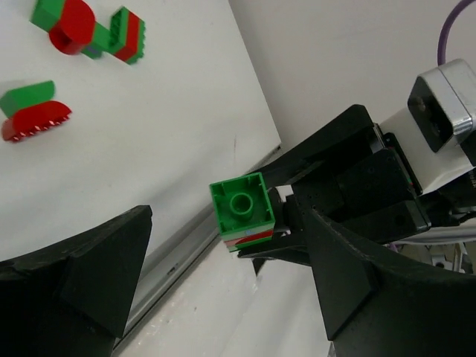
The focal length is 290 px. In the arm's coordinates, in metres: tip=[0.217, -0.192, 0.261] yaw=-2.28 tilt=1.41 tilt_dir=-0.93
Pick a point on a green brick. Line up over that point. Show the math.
Green brick: pixel (243, 211)
Where the gripper would land: (28, 257)
Error right in the picture ~ 0.022 m
Error up in the picture ~ 0.008 m
Picture right, in the arm's axes = (cos(yaw), sin(yaw)) = (cos(-2.28), sin(-2.28)) = (-0.651, -0.759)
Picture up, in the arm's axes = (-sin(yaw), cos(yaw)) = (0.759, -0.651)
Move = error right * picture right + error up * picture up = 0.022 * (-0.651, -0.759) + 0.008 * (0.759, -0.651) = (-0.008, -0.022) m
Goal = tip + move = (0.217, -0.192) + (-0.008, -0.022) = (0.209, -0.214) m
Length of the move = sqrt((-0.008)**2 + (-0.022)**2) = 0.023 m
Already lined up (within 0.02 m)? 0.023 >= 0.02, so no
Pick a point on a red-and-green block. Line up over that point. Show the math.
Red-and-green block: pixel (128, 27)
Where the gripper would land: (28, 257)
Error right in the picture ~ 0.025 m
Error up in the picture ~ 0.319 m
Picture right, in the arm's axes = (cos(yaw), sin(yaw)) = (cos(-2.28), sin(-2.28)) = (-0.651, -0.759)
Picture up, in the arm's axes = (-sin(yaw), cos(yaw)) = (0.759, -0.651)
Move = error right * picture right + error up * picture up = 0.025 * (-0.651, -0.759) + 0.319 * (0.759, -0.651) = (0.226, -0.227) m
Goal = tip + move = (0.217, -0.192) + (0.226, -0.227) = (0.443, -0.419) m
Length of the move = sqrt(0.226**2 + (-0.227)**2) = 0.320 m
Already lined up (within 0.02 m)? 0.320 >= 0.02, so no
